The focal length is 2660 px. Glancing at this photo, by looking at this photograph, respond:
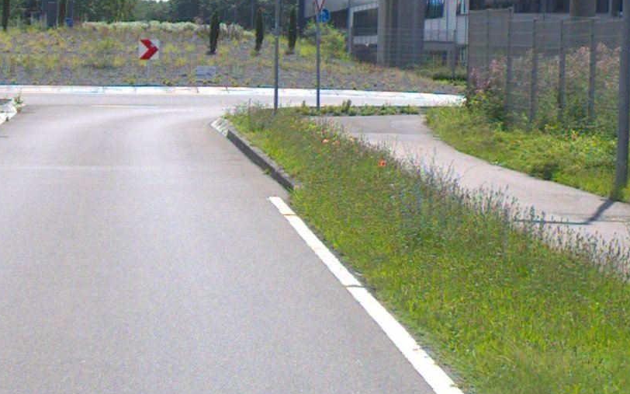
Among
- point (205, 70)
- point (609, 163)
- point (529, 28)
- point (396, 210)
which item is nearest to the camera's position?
point (396, 210)

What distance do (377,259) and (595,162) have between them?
14.7 metres

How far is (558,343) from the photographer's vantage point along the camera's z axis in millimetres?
12968

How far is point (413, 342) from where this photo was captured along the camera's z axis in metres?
13.5

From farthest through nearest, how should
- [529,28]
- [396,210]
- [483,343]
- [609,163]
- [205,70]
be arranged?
1. [205,70]
2. [529,28]
3. [609,163]
4. [396,210]
5. [483,343]

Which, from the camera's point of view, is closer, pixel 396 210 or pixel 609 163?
pixel 396 210

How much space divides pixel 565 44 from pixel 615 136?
29.0 feet

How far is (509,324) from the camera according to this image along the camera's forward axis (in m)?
13.5

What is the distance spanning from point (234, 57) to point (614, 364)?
60209mm

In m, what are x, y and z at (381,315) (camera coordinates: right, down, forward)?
(0.37, 0.65, 14.79)

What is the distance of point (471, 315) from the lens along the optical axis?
1359cm

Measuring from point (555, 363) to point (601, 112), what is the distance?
1066 inches

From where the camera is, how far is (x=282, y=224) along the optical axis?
2176 cm

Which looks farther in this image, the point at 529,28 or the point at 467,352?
the point at 529,28

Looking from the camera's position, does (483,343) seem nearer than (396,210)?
Yes

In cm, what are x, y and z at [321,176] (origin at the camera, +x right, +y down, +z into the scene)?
(6, -20, 2585)

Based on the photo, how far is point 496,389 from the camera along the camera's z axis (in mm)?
11596

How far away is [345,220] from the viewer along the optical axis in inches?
851

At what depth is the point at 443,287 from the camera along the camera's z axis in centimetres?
1552

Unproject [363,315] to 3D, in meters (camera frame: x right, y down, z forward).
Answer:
(0.27, 0.65, 14.77)

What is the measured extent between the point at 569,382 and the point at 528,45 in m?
34.9

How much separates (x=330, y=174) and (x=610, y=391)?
53.6 feet

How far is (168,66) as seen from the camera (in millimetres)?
69059
